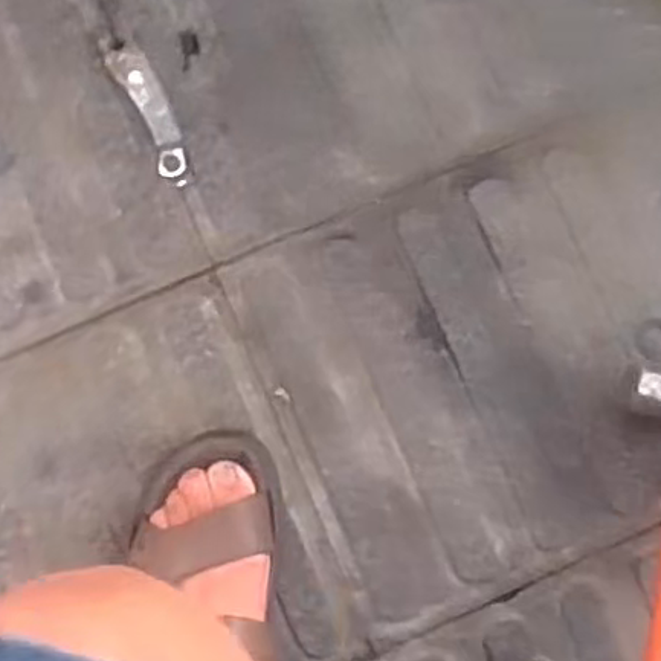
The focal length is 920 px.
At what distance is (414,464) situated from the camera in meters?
0.66

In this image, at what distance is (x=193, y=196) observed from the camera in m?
0.68

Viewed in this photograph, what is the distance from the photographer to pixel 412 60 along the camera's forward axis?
67.9 cm

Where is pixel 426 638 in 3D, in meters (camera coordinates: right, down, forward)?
(0.069, 0.219, 0.661)

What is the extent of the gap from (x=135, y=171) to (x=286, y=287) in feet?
0.46

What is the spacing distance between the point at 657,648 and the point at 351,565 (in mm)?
214

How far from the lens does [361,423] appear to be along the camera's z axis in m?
0.67

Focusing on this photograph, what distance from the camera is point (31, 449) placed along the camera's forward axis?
0.67m

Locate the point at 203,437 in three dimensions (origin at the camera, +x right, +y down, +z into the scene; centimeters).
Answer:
(-8.9, 7.5, 66.4)

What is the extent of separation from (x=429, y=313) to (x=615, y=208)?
16.4 centimetres

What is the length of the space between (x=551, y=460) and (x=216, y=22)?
0.41 metres

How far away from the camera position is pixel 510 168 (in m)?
0.68

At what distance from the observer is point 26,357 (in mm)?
676

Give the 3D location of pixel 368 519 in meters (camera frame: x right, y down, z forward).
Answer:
(0.028, 0.136, 0.668)

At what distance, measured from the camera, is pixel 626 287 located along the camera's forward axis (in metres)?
0.67

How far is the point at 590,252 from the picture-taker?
2.208 ft

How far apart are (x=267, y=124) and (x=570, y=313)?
264mm

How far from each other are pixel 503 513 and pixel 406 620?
0.335ft
